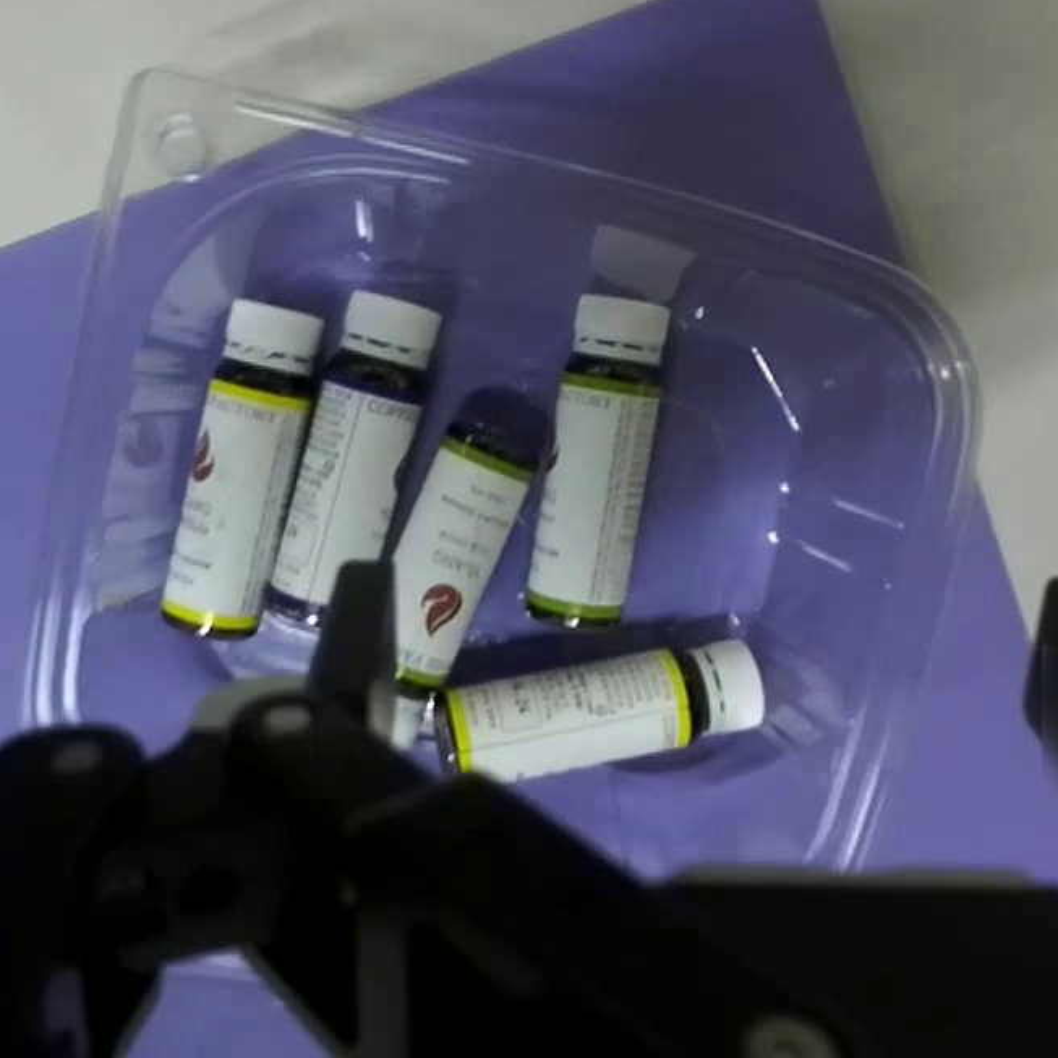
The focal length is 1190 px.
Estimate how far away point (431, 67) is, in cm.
28.9
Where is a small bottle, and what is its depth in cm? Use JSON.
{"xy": [566, 720], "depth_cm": 28.1}
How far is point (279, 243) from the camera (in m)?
0.290
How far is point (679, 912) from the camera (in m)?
0.082
